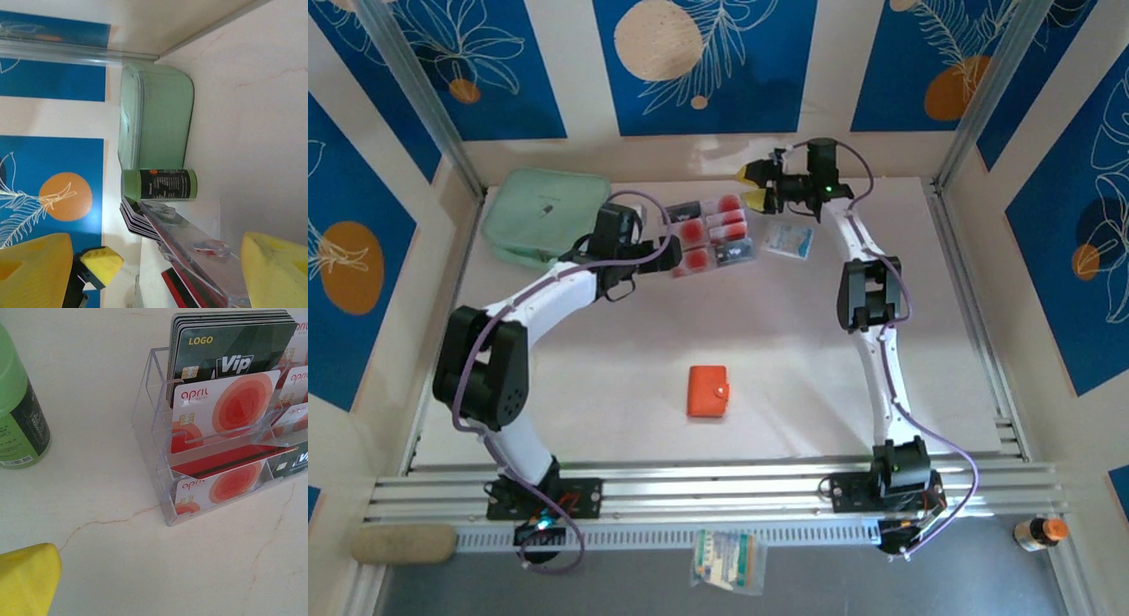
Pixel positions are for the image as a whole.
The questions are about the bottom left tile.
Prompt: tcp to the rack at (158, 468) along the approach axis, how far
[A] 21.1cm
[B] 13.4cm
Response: B

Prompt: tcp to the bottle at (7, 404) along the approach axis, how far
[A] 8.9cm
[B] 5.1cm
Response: B

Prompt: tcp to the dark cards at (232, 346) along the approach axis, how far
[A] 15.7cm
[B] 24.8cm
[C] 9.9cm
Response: C

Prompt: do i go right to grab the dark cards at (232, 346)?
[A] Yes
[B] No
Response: A

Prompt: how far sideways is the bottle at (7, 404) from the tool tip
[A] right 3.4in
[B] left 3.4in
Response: B

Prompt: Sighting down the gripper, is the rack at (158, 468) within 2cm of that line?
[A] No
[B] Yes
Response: A

